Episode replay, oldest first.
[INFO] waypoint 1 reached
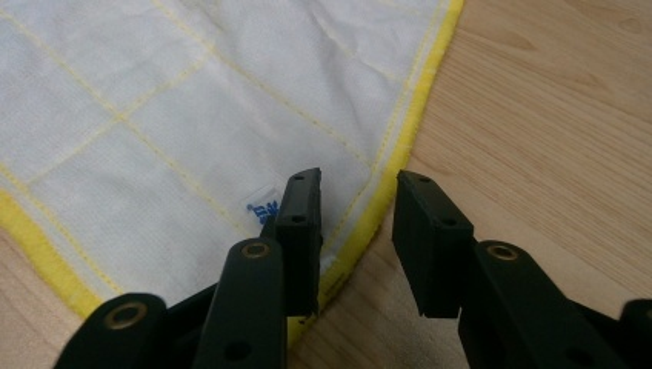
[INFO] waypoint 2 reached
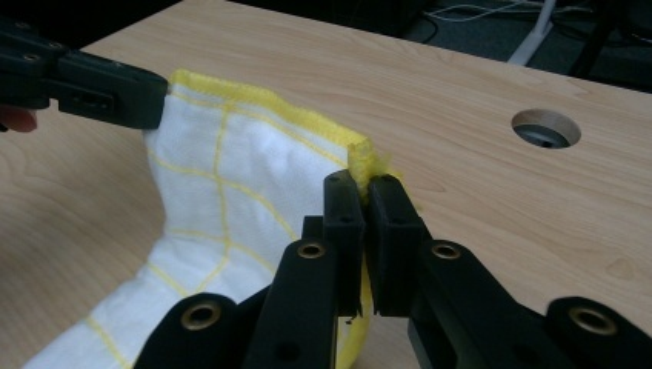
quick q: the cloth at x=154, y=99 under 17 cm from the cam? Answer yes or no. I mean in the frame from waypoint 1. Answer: Yes
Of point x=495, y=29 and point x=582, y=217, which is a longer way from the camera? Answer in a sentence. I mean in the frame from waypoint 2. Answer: It would be point x=495, y=29.
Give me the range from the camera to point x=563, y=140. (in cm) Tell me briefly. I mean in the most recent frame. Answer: Looks like 27.7 cm.
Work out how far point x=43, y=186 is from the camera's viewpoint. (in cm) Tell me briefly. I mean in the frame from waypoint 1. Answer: 10.8 cm from the camera.
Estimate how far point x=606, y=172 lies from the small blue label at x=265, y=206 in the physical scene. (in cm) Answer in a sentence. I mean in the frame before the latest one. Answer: It's about 13.8 cm.
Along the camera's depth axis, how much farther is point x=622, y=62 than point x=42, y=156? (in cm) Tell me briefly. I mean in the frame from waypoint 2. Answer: Close to 99.6 cm.
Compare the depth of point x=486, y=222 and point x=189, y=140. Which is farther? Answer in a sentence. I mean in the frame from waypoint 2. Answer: That would be point x=486, y=222.
